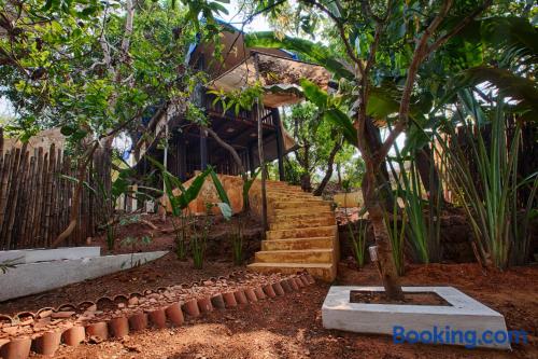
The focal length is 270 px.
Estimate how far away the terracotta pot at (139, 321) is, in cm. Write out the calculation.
Opposite edges: (128, 321), (147, 321)
Real size ≈ 11.3 cm
Apparent size = 147 − 128 = 19 px
Depth = focal length × real size / apparent size = 270 × 11.3 / 19 = 160.6 cm
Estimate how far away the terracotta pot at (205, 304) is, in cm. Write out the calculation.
Opposite edges: (202, 297), (207, 312)
Real size ≈ 11.8 cm
Apparent size = √((207 − 202)² + (312 − 297)²) = 16 px
Depth = focal length × real size / apparent size = 270 × 11.8 / 16 = 199.1 cm
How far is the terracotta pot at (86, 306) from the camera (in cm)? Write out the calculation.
Opposite edges: (76, 307), (96, 305)
Real size ≈ 13.4 cm
Apparent size = √((96 − 76)² + (307 − 305)²) = 20 px
Depth = focal length × real size / apparent size = 270 × 13.4 / 20 = 180.9 cm
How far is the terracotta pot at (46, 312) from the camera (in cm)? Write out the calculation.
Opposite edges: (36, 315), (54, 309)
Real size ≈ 12.0 cm
Apparent size = √((54 − 36)² + (315 − 309)²) = 19 px
Depth = focal length × real size / apparent size = 270 × 12.0 / 19 = 170.5 cm
